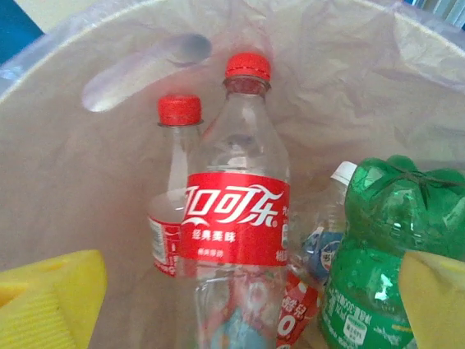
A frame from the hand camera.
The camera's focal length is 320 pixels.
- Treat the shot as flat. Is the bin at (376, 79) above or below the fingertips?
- above
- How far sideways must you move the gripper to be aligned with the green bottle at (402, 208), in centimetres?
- right by 7.1 cm
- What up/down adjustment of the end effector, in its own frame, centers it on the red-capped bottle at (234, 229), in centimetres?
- down by 3.7 cm
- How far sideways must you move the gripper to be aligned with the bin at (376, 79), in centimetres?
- right by 7.2 cm
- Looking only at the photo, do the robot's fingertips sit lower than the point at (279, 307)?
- no
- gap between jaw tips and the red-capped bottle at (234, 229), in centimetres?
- 7.1 cm
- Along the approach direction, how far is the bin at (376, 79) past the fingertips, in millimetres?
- 118 mm
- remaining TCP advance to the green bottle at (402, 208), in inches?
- 2.2 in
